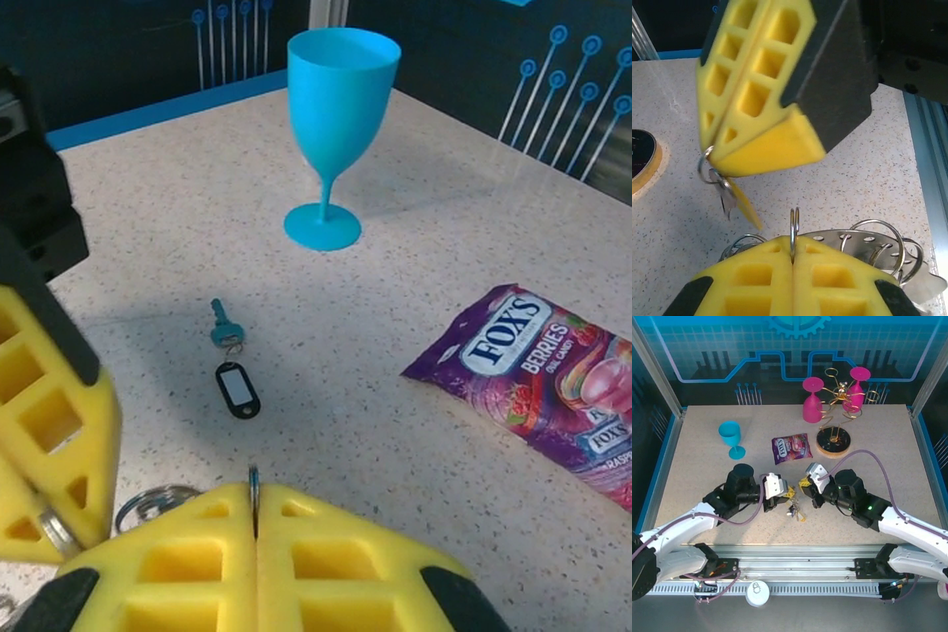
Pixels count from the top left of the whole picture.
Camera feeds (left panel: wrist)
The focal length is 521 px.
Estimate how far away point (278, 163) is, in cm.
59.0
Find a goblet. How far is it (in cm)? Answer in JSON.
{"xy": [341, 120], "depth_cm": 38.5}
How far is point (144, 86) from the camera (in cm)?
69.8
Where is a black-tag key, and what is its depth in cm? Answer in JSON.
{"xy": [238, 388], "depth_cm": 37.0}
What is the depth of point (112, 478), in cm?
10.9
